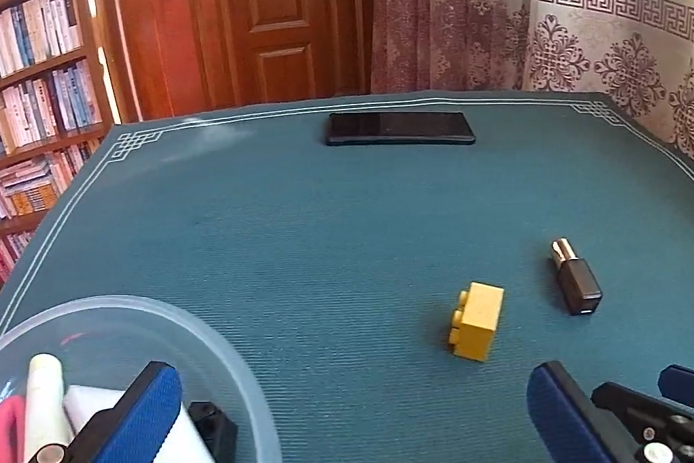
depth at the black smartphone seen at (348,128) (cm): 45.4
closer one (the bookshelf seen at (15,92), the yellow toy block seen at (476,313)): yellow toy block
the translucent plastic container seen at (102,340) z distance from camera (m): 0.219
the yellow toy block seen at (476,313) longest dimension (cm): 4.2
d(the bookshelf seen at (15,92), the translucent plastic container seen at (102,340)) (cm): 127.3
